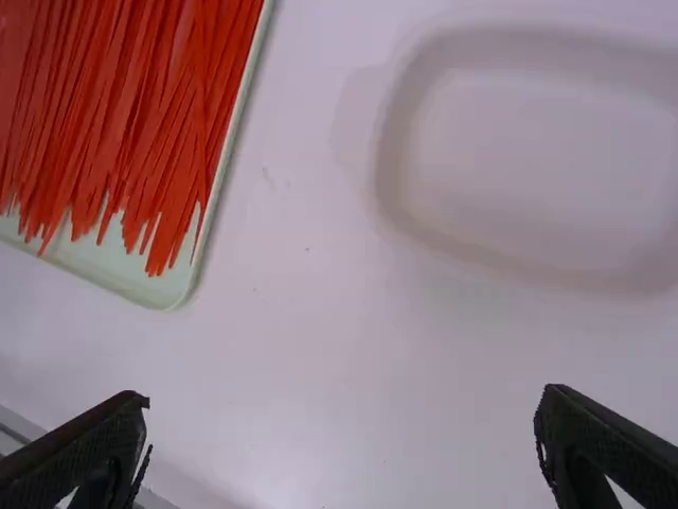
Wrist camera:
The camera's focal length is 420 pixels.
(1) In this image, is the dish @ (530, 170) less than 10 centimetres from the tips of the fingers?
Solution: no
